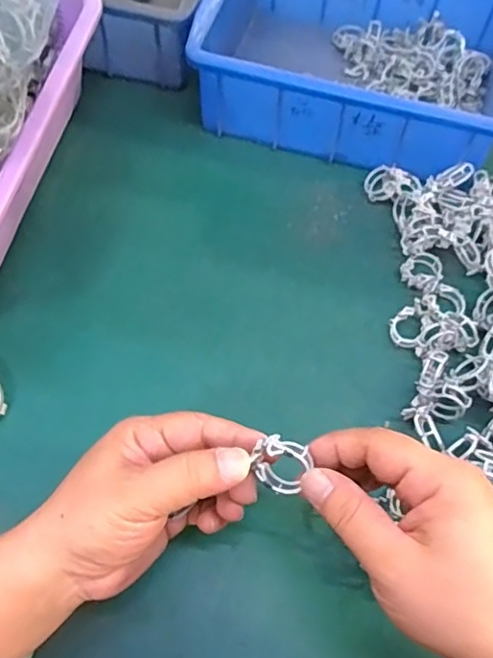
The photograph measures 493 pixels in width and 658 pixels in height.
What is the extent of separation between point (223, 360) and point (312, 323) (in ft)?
0.22

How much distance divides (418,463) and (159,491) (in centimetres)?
11.0

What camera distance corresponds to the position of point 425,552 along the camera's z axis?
0.711ft

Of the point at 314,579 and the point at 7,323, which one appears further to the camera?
the point at 7,323

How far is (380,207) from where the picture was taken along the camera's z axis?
45.3 cm

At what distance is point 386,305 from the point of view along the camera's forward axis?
41.0cm

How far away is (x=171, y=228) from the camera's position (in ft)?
1.45

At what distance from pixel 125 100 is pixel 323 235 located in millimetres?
214

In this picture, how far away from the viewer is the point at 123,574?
0.27 meters

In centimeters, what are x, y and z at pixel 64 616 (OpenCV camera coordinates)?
(-8.9, 14.0, 26.8)

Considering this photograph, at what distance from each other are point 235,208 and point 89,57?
0.18 meters

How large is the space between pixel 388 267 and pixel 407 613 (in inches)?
10.47

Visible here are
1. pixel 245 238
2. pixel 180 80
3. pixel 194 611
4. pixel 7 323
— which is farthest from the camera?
pixel 180 80

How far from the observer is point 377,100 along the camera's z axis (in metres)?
0.42

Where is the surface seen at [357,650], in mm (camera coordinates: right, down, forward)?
(61, 177, 302)

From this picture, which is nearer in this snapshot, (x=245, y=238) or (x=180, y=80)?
(x=245, y=238)

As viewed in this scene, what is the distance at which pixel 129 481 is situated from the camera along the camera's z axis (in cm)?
24.7

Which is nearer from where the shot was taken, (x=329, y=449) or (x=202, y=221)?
(x=329, y=449)

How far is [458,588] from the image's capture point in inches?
8.19

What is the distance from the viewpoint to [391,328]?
0.40m

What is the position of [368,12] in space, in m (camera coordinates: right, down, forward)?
(0.106, -0.272, 0.528)

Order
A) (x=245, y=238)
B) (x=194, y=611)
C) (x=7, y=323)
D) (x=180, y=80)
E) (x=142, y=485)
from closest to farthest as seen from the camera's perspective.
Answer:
(x=142, y=485) → (x=194, y=611) → (x=7, y=323) → (x=245, y=238) → (x=180, y=80)

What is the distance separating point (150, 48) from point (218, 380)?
286mm
